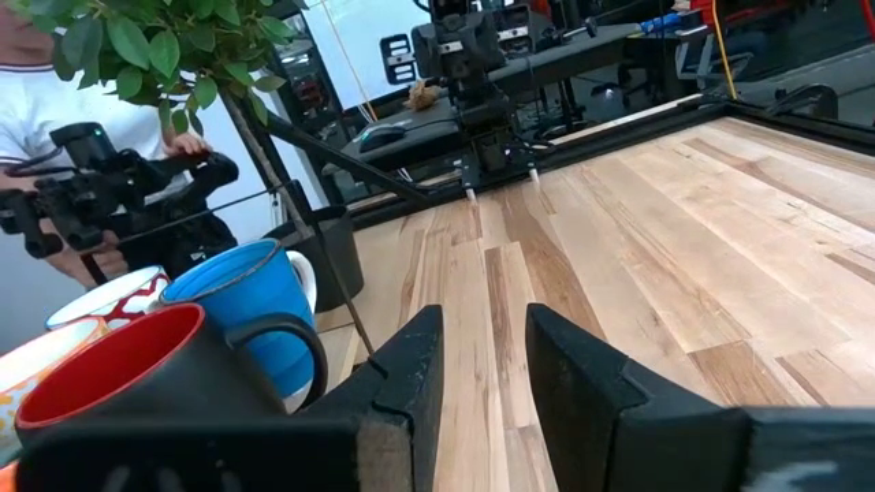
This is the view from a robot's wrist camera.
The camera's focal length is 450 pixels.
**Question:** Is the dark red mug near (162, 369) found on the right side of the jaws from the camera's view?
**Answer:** No.

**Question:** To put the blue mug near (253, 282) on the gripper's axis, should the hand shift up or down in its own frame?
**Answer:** Down.

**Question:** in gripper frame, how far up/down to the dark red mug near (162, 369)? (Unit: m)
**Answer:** Down 0.064 meters.

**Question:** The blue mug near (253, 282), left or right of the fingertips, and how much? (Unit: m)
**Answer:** Left 0.137 meters.

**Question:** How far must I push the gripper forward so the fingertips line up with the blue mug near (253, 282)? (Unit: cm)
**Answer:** 16.9 centimeters.

